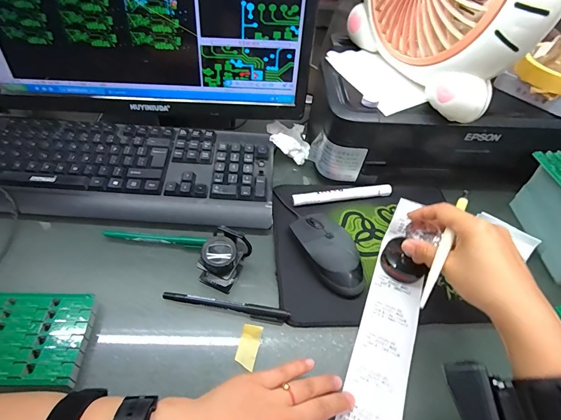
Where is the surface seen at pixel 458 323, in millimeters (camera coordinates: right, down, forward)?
(194, 124, 389)

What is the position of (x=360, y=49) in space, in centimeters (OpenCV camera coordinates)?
(11.9, -24.0, 52.0)

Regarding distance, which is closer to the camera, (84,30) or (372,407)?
(372,407)

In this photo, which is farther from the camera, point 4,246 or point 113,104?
point 113,104

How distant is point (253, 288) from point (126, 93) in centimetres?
32.6

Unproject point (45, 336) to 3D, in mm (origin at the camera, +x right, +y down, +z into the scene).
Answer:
(-228, 123, 316)

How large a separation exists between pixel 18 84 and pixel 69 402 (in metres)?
0.44

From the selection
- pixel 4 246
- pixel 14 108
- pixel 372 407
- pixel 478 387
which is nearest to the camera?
pixel 478 387

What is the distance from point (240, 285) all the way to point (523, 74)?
0.45 metres

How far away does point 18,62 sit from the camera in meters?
0.45

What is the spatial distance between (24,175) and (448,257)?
20.38 inches

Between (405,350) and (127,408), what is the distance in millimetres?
274

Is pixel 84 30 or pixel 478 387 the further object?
pixel 84 30

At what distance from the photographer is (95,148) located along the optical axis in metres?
0.47

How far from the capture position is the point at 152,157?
472 mm

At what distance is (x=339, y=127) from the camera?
44.2cm

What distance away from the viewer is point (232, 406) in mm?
250

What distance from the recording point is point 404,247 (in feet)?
1.23

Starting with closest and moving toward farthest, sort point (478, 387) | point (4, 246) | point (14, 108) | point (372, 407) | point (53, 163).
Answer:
point (478, 387) < point (372, 407) < point (4, 246) < point (53, 163) < point (14, 108)

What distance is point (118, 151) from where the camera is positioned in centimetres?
47.1

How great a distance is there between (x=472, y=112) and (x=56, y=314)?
19.37 inches

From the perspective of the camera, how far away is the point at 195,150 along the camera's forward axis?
0.49m

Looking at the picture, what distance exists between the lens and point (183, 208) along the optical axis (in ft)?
1.44
